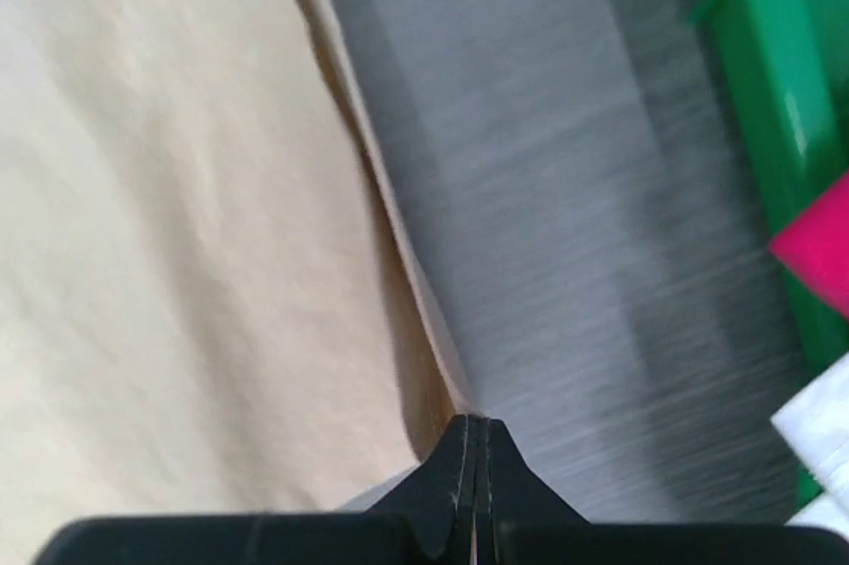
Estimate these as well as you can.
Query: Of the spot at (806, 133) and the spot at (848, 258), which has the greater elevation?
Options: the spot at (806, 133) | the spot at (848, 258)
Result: the spot at (848, 258)
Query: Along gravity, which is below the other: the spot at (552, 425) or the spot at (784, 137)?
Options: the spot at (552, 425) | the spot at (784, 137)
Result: the spot at (552, 425)
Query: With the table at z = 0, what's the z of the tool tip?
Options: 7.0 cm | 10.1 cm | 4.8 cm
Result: 7.0 cm
